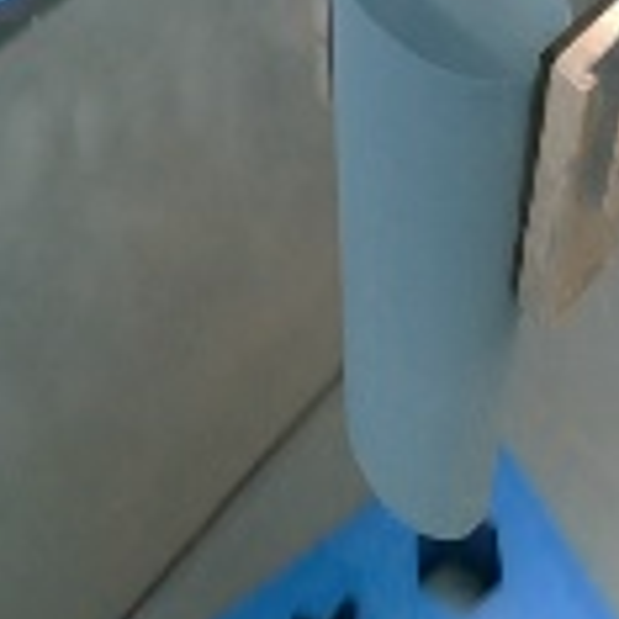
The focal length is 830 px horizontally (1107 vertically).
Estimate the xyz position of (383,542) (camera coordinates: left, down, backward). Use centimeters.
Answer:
(-3.6, 8.4, -39.5)

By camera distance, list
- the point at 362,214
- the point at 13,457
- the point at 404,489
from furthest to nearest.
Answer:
the point at 13,457
the point at 404,489
the point at 362,214

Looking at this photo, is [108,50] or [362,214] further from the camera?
[108,50]

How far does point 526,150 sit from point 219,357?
0.353m

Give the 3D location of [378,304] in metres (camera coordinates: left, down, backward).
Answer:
(-0.013, -0.001, -0.150)

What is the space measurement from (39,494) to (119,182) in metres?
0.123

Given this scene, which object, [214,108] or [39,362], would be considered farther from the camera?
[214,108]

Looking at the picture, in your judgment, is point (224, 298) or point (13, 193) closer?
point (13, 193)

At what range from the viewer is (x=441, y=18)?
11.8 centimetres

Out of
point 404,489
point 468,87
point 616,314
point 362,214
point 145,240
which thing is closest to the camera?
point 468,87

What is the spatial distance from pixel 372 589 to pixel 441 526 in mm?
202

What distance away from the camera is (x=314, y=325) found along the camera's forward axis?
490 millimetres

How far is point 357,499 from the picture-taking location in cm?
46.3

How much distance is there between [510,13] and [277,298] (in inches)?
14.34

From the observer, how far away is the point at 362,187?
13.7 cm

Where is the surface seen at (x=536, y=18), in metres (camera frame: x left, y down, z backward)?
(-0.033, -0.032, -0.118)

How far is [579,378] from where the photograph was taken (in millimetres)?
486

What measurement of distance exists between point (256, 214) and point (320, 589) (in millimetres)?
166

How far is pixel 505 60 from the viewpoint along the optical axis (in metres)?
0.113

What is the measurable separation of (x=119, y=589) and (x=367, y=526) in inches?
5.30

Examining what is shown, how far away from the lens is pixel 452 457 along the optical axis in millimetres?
171

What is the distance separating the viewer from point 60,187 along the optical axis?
424mm

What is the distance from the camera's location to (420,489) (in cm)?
18.0
